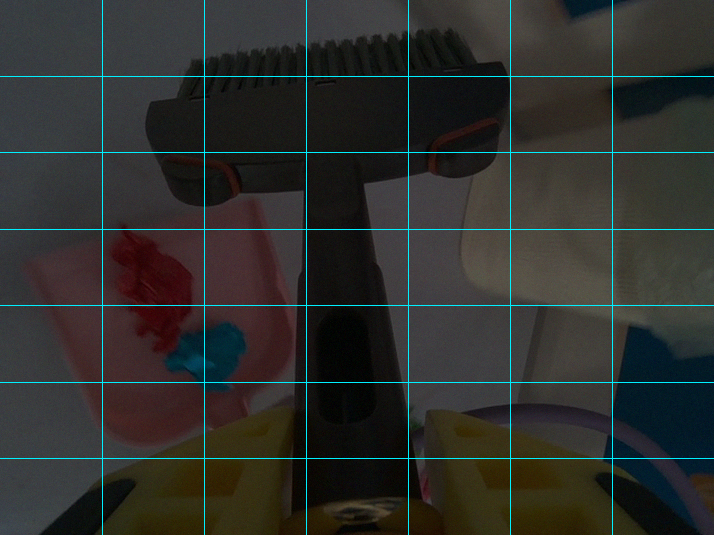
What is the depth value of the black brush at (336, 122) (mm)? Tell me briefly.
Approximately 151 millimeters.
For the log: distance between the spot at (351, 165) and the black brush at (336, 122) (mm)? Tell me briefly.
The distance is about 22 millimeters.
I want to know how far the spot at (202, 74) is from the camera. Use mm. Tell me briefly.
The spot at (202, 74) sits about 174 millimeters away.
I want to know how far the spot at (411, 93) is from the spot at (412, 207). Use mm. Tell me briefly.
I'd say 367 millimeters.
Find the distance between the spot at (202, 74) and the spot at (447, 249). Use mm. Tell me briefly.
Roughly 441 millimeters in a straight line.
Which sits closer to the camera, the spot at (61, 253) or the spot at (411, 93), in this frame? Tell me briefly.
The spot at (411, 93) is closer.
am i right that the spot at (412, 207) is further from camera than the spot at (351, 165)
Yes
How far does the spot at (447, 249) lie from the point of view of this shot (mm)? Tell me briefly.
It's about 573 millimeters away.
